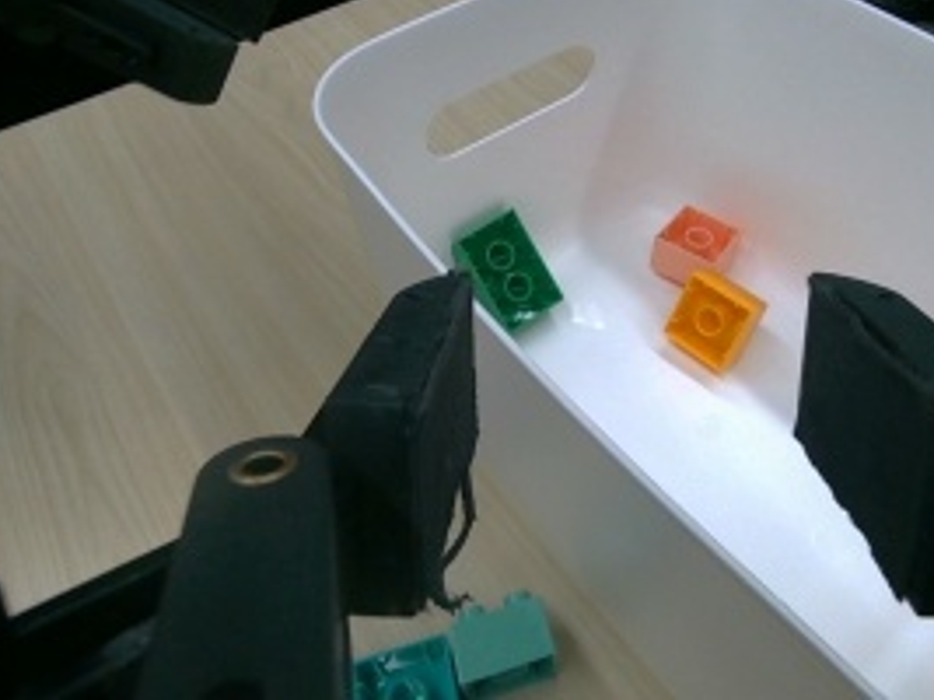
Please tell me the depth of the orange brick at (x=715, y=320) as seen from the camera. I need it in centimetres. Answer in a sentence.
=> The orange brick at (x=715, y=320) has a depth from the camera of 33.0 cm.
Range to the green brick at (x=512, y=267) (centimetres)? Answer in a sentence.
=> The green brick at (x=512, y=267) lies at roughly 33.9 cm from the camera.
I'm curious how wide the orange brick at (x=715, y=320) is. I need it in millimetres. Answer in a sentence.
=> The orange brick at (x=715, y=320) measures 33 mm across.
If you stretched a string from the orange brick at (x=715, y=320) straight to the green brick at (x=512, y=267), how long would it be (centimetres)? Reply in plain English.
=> Straight-line distance, the orange brick at (x=715, y=320) to the green brick at (x=512, y=267): 9.2 cm.
